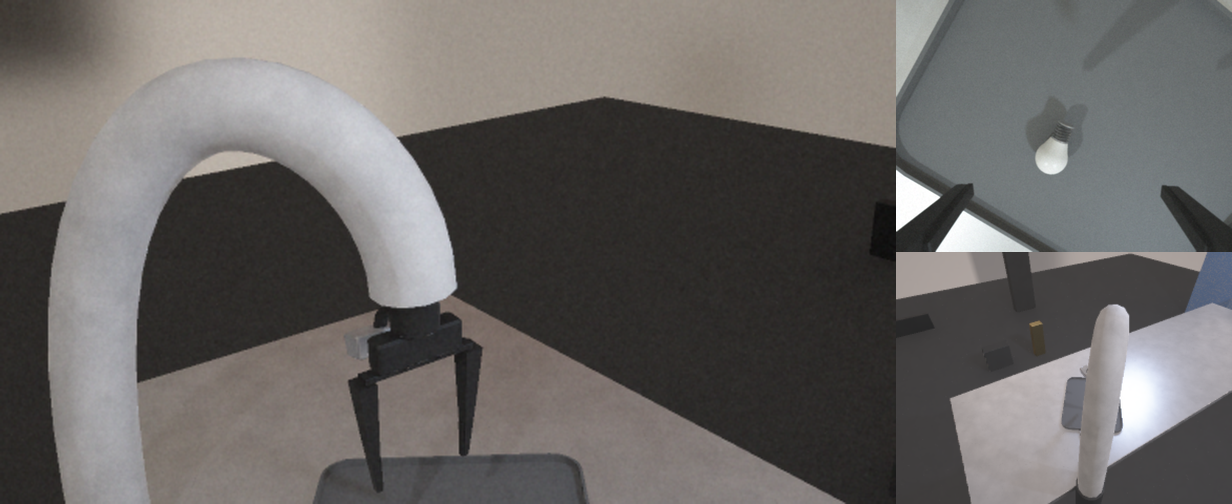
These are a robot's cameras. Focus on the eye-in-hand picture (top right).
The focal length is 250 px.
Q: Does the tray at (1090, 80) appear on the right-hand side relative to the gripper? (Y/N)
A: Y
Q: Measured only along the gripper's pointing direction, how far away from the fingertips is the bulb at (1055, 149)?
A: approx. 6.5 cm
Q: depth from camera for the tray at (1090, 80)
A: approx. 19.4 cm
Q: Lateral offset, tool tip to the bulb at (1055, 149)?
A: left by 0.9 cm
